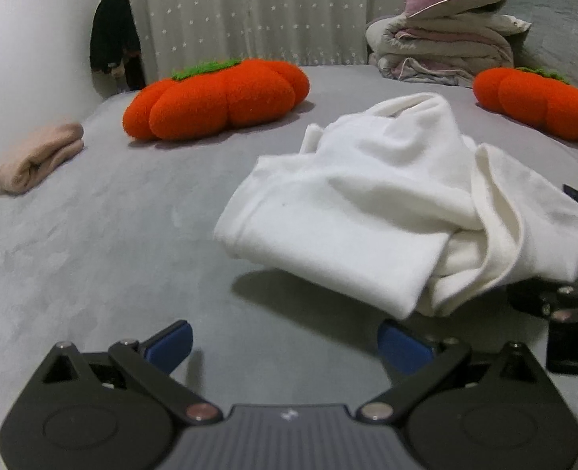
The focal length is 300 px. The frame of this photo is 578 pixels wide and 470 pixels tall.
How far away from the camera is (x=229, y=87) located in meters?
0.436

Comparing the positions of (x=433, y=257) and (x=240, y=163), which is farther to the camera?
(x=240, y=163)

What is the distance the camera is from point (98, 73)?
6.238ft

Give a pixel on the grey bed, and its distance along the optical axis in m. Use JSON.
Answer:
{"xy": [103, 238], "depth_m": 0.254}

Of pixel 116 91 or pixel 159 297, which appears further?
pixel 116 91

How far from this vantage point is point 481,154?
0.479 ft

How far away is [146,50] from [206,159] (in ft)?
8.119

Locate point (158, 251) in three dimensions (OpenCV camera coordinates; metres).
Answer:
(-0.108, 0.013, 0.229)

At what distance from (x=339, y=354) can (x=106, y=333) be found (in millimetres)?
151

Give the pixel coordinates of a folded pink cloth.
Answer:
(40, 156)

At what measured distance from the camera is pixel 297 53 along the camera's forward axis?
2.058 m

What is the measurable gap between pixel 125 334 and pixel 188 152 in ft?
1.029

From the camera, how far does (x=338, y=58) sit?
2077 millimetres

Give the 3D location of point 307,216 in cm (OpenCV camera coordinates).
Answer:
(1.0, -1.0, 16.0)

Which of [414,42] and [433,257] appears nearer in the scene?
[433,257]

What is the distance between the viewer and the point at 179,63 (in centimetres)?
210.3

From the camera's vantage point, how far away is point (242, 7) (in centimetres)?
182.7

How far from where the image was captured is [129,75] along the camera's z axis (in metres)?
2.065

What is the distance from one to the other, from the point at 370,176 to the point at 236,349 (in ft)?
0.403

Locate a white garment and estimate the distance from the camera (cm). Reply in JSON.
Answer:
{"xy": [382, 202], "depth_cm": 16.1}
